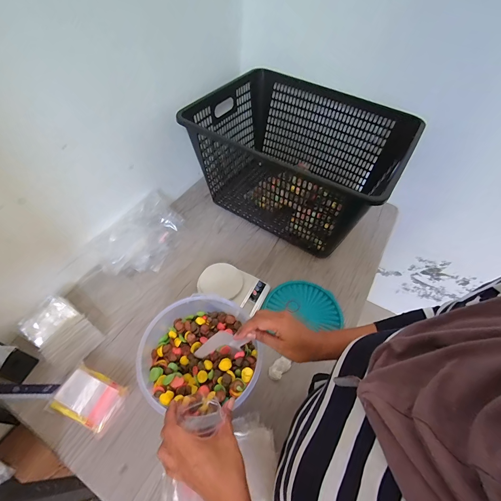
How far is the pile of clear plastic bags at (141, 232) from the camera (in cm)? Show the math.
Edges: (105, 271), (177, 213)
Actual span ≈ 26.8 cm
Span in pixels = √((177 - 105)² + (271 - 213)²) = 92 px
Focal length ≈ 270 px
Distance from the camera = focal length · actual span / span in pixels = 270 · 26.8 / 92 = 78.7 cm
